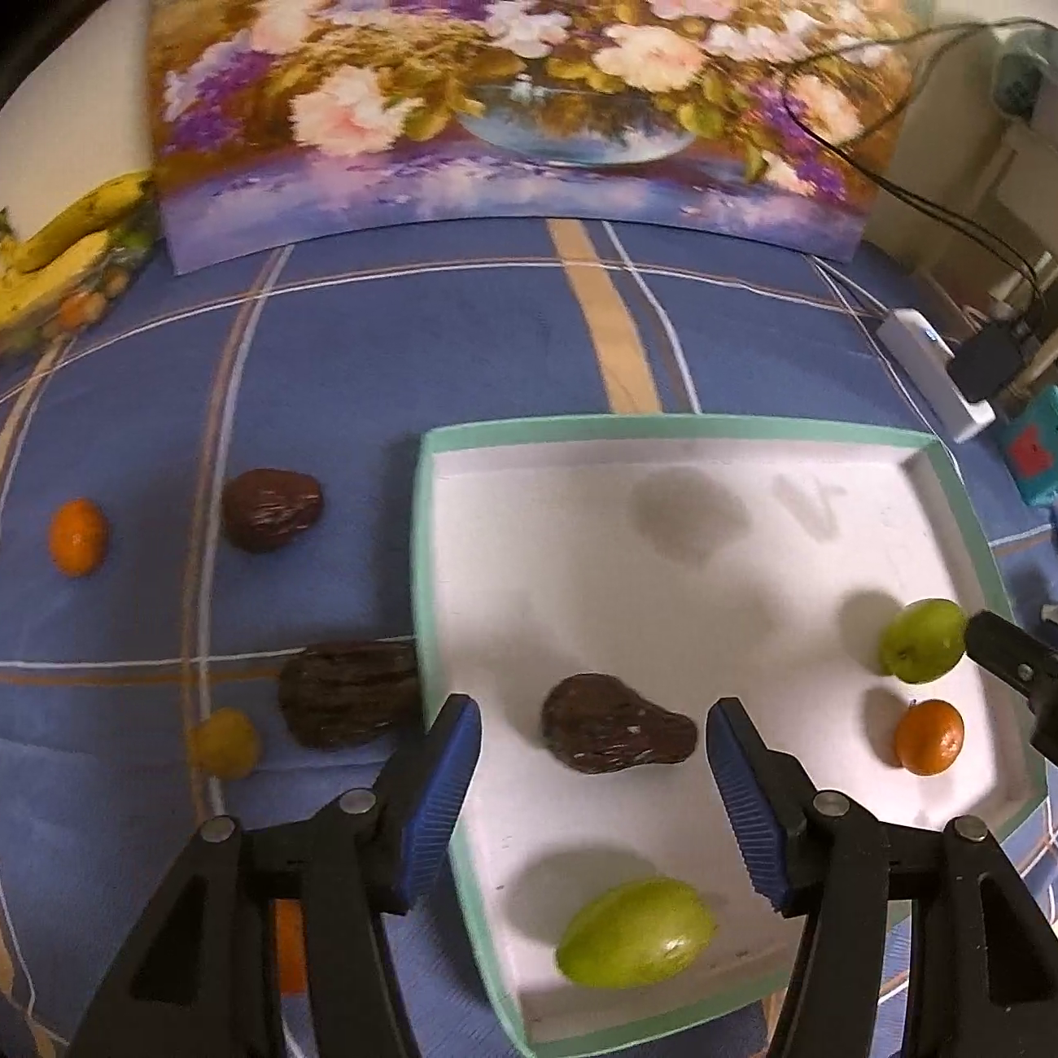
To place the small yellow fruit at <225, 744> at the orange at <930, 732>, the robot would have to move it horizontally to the right in the image.
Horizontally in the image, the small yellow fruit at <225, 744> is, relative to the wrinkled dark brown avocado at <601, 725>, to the left.
